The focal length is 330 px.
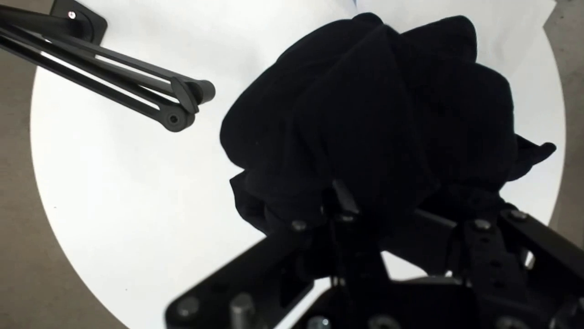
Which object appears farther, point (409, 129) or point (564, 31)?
point (564, 31)

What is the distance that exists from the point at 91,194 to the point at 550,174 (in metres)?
0.799

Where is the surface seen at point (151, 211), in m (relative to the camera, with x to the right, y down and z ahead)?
(-0.257, 0.085, 0.614)

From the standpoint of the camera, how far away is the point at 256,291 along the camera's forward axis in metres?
0.091

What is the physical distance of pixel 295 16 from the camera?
1.672 ft

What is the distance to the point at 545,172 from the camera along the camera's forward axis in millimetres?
554

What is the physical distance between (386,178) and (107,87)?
286mm

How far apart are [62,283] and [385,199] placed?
1.943m

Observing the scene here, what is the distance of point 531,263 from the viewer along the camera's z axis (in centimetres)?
10.5

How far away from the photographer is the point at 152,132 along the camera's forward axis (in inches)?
22.65

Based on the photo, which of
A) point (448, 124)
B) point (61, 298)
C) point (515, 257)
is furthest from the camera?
point (61, 298)

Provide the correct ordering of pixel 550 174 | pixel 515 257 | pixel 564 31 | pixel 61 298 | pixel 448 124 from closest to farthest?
1. pixel 515 257
2. pixel 448 124
3. pixel 550 174
4. pixel 564 31
5. pixel 61 298

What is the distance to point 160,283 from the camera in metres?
0.655

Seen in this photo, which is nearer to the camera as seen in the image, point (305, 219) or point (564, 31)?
point (305, 219)

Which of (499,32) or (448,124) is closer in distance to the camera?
(448,124)

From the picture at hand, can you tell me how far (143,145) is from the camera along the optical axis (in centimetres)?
58.2

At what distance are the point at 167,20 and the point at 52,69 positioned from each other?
0.261 metres

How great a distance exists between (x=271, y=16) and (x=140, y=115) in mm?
273

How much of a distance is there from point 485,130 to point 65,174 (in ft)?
2.215

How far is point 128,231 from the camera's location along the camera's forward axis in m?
0.628

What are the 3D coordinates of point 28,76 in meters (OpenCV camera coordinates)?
(-1.059, -0.356, 1.348)

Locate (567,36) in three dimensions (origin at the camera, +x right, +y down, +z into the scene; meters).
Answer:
(0.959, -0.448, 1.165)

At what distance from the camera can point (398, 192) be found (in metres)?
0.131
